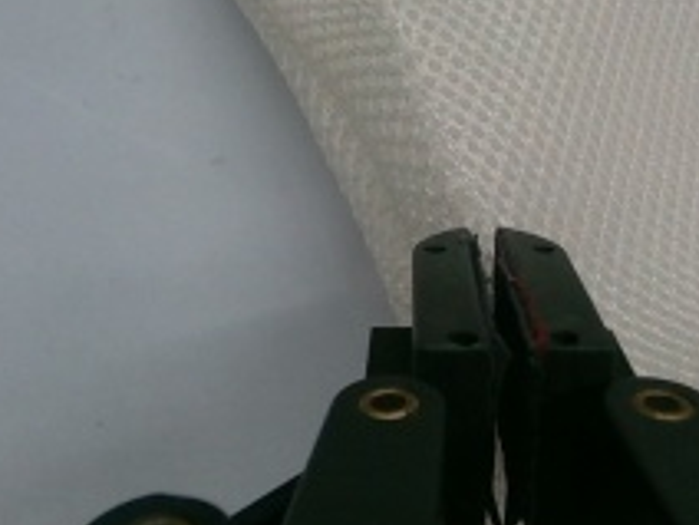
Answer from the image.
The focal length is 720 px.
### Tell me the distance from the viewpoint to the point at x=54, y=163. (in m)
0.161 meters

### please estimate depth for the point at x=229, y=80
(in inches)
7.0 inches

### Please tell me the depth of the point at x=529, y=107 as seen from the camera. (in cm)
16.3 centimeters

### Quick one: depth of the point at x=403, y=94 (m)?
0.152 meters

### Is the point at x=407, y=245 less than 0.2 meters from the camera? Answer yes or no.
yes

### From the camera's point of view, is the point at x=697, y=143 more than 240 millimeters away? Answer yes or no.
no

